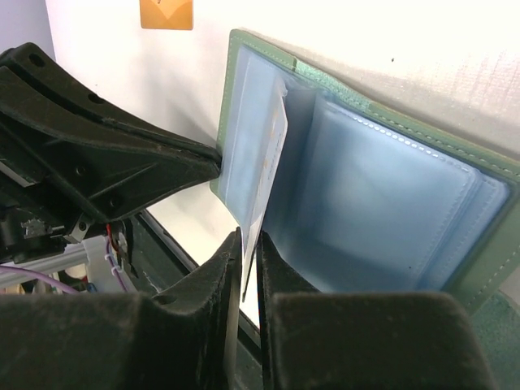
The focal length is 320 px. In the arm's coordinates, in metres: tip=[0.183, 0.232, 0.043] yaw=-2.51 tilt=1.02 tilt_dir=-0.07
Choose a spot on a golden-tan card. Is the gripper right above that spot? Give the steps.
Golden-tan card: at (166, 15)
Where the gripper would land: (280, 228)
Gap right in the image ~ -0.126 m
Gap up in the image ~ 0.122 m
Image right, in the arm's axes = (cos(yaw), sin(yaw)) = (cos(-2.51), sin(-2.51)) = (-0.807, -0.590)
Image up, in the arm's axes = (-sin(yaw), cos(yaw)) = (0.590, -0.807)
Move = gap right * image right + gap up * image up = -0.126 * (-0.807, -0.590) + 0.122 * (0.590, -0.807) = (0.174, -0.024) m
Target = tip + move = (0.183, 0.232) + (0.174, -0.024) = (0.357, 0.208) m
Distance to move = sqrt(0.174**2 + (-0.024)**2) = 0.176 m
Lined up (within 0.02 m)? 0.176 >= 0.02, so no
